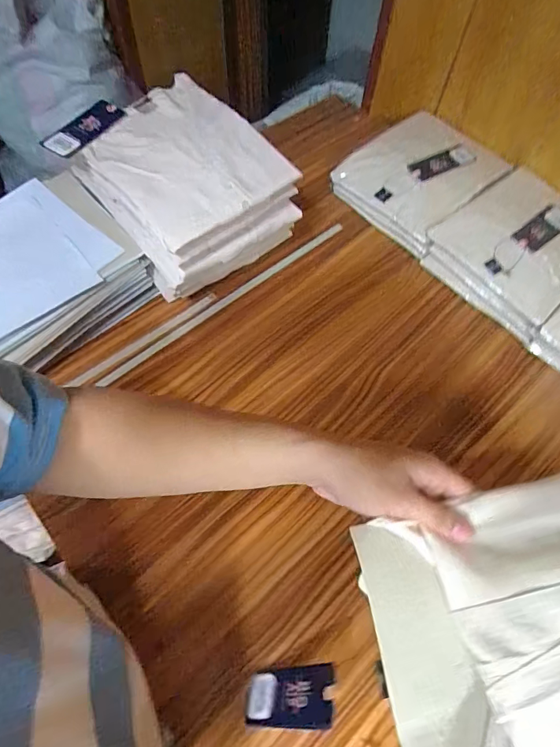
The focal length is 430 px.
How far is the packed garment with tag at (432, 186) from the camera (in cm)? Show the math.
Opposite edges: (372, 226), (465, 136)
True size ≈ 22.7 cm
Size in pixels = √((465 - 372)² + (226 - 136)²) = 129 px
Distance from the camera = focal length × true size / size in pixels = 430 × 22.7 / 129 = 75.7 cm
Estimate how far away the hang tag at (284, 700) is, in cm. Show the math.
Opposite edges: (245, 704), (333, 704)
True size ≈ 8.2 cm
Size in pixels = 333 - 245 = 88 px
Distance from the camera = focal length × true size / size in pixels = 430 × 8.2 / 88 = 40.1 cm
